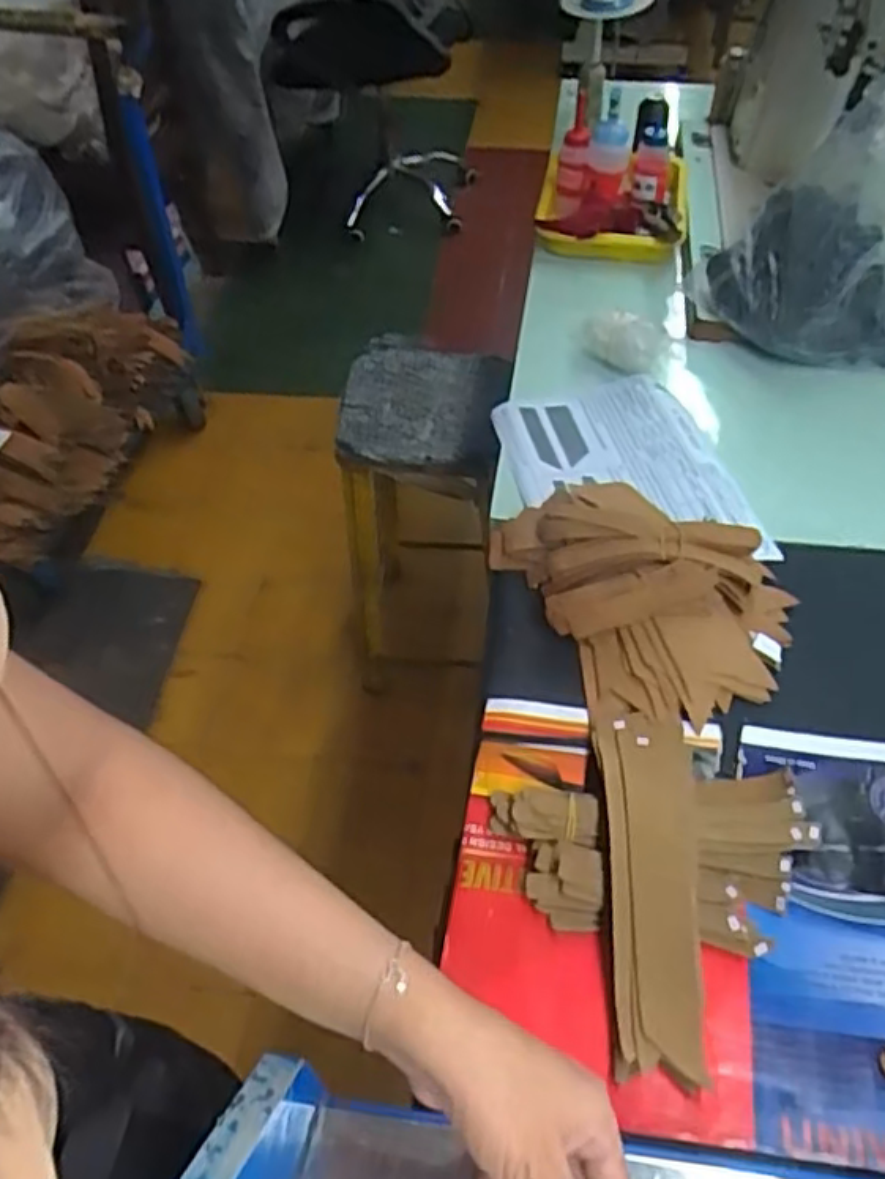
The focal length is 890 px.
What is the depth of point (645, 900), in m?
0.604
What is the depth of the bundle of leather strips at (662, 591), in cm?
76.2
